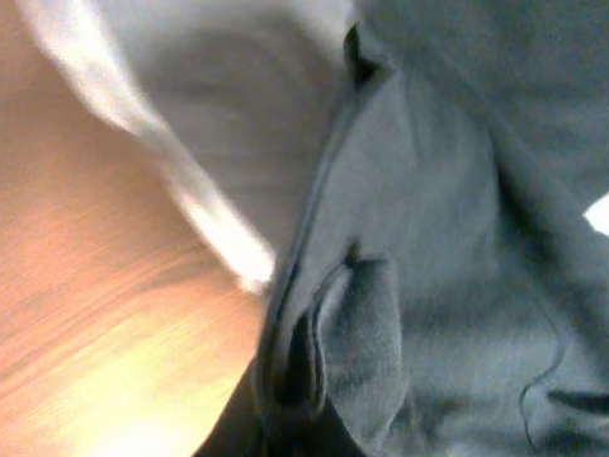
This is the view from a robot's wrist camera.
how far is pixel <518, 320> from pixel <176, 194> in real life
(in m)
Measured point to point, pixel <176, 194> and pixel <518, 320> are 0.206 metres apart.
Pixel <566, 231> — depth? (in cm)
Measured from the camera, pixel <566, 231> is 23.5 centimetres away.
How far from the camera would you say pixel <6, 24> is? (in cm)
The range from the camera to pixel <6, 24> is 20.6 centimetres.
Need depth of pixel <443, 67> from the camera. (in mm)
The distance between the lens and pixel <443, 67> is 222 millimetres.
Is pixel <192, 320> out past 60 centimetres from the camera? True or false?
False.
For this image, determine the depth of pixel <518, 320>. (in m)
The distance between the lens and pixel <518, 320> is 0.240 metres.
